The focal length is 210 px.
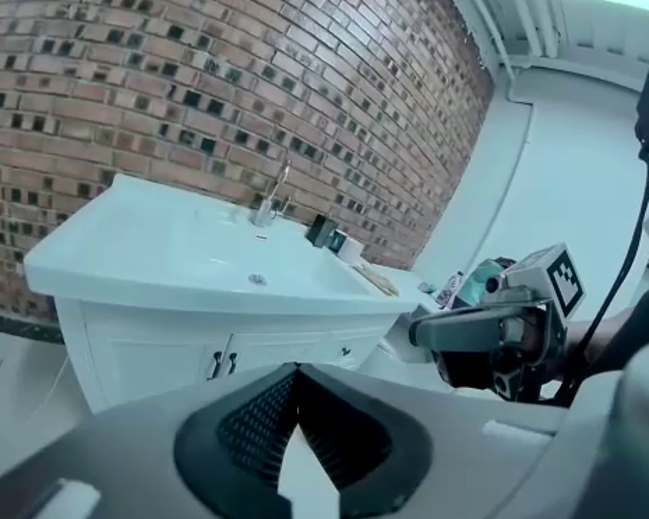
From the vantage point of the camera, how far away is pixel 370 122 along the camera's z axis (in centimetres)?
85.8

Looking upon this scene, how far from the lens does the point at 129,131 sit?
41.5 centimetres

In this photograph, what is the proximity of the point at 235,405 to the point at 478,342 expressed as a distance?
0.186 meters

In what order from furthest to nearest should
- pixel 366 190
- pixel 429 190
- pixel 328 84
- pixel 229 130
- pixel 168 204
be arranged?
pixel 429 190 → pixel 366 190 → pixel 328 84 → pixel 229 130 → pixel 168 204

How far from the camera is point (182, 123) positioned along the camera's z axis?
0.497 m

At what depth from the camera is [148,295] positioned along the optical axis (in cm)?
23.7

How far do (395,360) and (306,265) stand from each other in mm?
774

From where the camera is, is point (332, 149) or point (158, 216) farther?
point (332, 149)

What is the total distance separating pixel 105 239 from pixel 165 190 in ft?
1.211

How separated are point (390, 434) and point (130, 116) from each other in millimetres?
827

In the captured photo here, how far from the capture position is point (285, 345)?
1.737 feet

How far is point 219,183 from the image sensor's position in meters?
0.656

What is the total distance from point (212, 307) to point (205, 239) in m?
0.289

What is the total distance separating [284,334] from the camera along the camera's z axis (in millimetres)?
502

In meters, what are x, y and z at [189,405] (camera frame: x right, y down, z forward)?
(-0.047, 0.052, 0.056)

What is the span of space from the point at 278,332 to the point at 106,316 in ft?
1.201

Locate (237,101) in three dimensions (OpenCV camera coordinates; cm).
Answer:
(-26.7, -51.9, 55.5)

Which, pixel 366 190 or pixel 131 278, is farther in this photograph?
pixel 366 190

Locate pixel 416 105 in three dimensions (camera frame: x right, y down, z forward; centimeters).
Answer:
(50.5, -81.4, 94.9)

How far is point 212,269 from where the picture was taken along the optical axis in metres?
0.449

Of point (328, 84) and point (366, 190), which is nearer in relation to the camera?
point (328, 84)

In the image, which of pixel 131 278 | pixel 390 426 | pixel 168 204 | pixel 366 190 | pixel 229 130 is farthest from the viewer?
pixel 366 190

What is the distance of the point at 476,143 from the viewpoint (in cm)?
145.8
